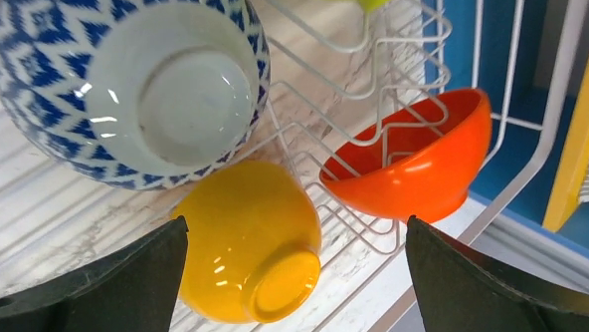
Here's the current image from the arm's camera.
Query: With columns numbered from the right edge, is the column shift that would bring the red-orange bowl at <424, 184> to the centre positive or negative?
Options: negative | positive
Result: positive
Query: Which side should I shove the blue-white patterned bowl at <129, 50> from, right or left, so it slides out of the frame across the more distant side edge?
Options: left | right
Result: left
